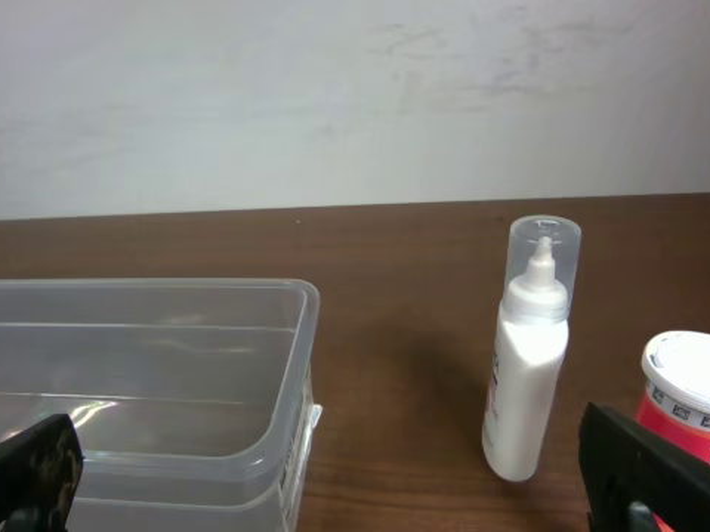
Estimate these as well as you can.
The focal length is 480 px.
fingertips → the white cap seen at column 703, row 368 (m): 0.180
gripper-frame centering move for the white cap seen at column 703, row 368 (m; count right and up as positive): (0.154, -0.043)
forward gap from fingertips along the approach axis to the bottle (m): 0.115
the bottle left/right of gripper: right
